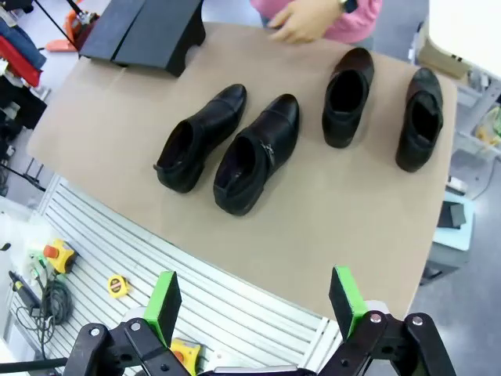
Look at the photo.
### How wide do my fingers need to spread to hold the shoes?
9.5 cm

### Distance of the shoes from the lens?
About 47.3 cm from the camera.

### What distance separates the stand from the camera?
Around 67.3 cm.

